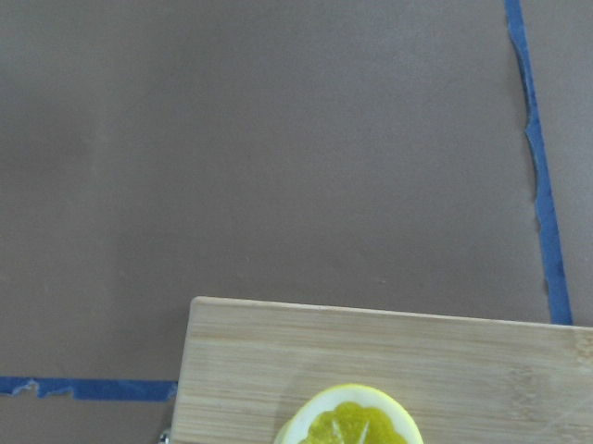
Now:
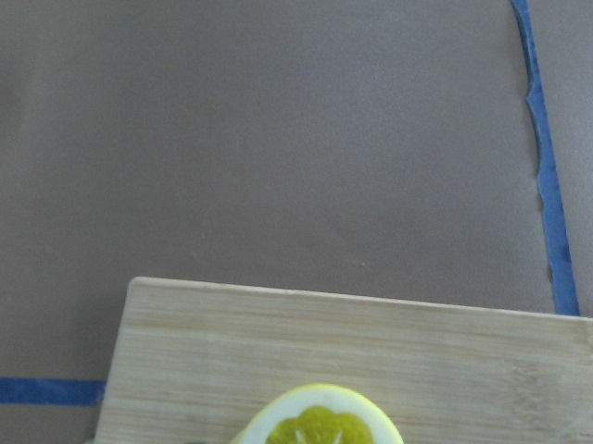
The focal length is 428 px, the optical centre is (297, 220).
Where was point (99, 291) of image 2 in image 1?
[165, 308]
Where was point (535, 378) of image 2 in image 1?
[529, 378]
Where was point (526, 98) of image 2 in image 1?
[525, 130]
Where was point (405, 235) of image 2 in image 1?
[419, 255]
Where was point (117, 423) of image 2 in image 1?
[188, 416]
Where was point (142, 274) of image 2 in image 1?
[200, 293]
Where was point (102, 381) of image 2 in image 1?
[172, 381]
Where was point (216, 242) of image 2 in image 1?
[258, 265]
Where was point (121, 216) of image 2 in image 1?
[179, 245]
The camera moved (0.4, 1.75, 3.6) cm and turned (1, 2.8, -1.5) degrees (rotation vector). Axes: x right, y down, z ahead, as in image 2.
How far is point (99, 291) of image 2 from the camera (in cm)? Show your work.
Match in image 1: (165, 308)
Lens distortion: small
Corrected for the turn = (165, 308) rotated by (-1, -2.8, 1.5) degrees = (139, 314)
Shift in x = 139 − 99 = 40 px
Pixels from centre = 139 − 297 = -158 px
Depth = (focal length × move right − pixels from centre × move ahead) / shift = (428 × 0.4 − (-158) × 3.6) / 40 = (171.2 − (-568.8)) / 40 = 740 / 40 = 18.5 cm
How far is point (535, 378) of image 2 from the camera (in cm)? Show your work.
Match in image 1: (529, 378)
Lens distortion: small
Corrected for the turn = (529, 378) rotated by (-1, -2.8, 1.5) degrees = (500, 388)
Shift in x = 500 − 535 = -35 px
Pixels from centre = 500 − 297 = 203 px
Depth = (focal length × move right − pixels from centre × move ahead) / shift = (428 × 0.4 − 203 × 3.6) / (-35) = (171.2 − 730.8) / (-35) = -559.6 / (-35) = 16.0 cm
